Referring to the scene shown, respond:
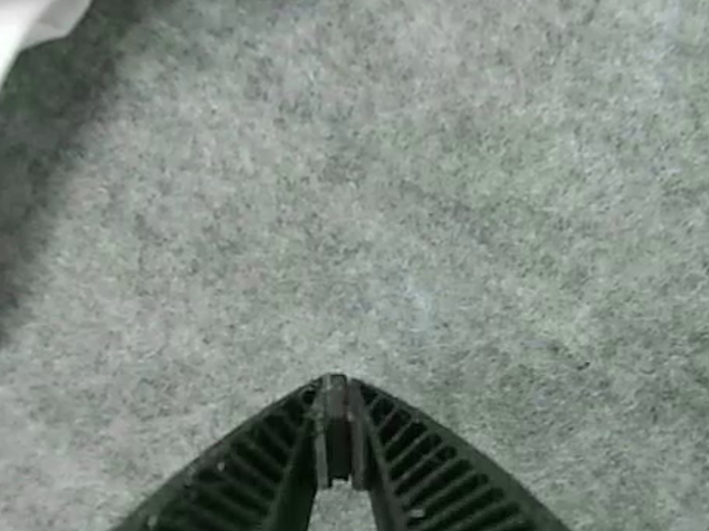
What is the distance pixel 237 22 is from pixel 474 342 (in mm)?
79

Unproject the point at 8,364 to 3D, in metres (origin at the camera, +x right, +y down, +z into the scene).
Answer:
(-0.069, 0.020, 0.144)

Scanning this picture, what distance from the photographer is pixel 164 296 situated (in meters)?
0.143

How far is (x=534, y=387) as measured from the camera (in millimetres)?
143

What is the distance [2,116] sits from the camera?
0.142 meters

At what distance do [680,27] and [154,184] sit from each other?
109mm

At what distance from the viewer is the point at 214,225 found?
0.142 metres

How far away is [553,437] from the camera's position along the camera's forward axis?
0.144 metres

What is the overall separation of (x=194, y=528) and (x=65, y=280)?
7.0 centimetres

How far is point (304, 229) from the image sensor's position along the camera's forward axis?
142mm

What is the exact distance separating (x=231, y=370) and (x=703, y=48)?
115mm

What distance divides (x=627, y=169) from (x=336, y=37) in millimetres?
64

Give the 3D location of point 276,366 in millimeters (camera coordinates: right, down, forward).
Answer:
(-16, 20, 143)

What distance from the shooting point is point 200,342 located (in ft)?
0.470

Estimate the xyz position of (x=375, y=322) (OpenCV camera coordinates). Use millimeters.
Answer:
(4, 12, 143)

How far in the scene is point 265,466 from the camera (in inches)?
4.17

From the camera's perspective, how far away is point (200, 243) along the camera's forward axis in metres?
0.142

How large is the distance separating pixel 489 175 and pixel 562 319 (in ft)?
0.108
